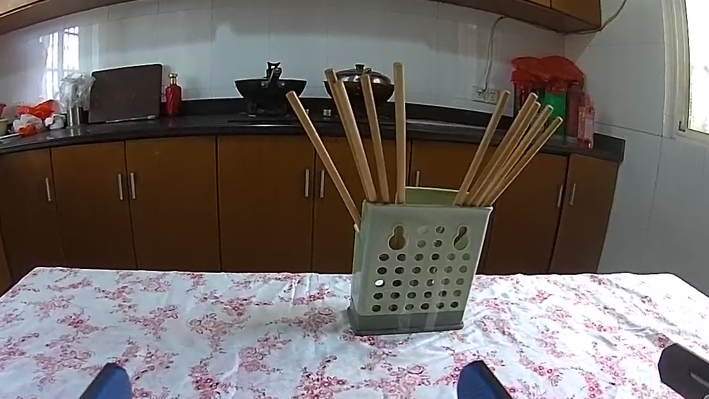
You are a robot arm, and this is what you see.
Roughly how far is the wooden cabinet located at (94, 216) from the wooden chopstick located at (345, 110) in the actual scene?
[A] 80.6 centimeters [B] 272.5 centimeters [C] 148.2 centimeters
[C] 148.2 centimeters
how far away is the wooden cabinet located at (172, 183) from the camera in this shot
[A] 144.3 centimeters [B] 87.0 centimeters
[A] 144.3 centimeters
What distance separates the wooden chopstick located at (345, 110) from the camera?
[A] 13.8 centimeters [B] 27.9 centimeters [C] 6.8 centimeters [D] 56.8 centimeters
[B] 27.9 centimeters
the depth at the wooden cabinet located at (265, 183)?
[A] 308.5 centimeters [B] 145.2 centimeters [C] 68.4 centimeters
[B] 145.2 centimeters
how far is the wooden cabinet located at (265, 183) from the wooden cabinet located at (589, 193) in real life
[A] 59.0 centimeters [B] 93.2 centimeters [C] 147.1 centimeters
[C] 147.1 centimeters
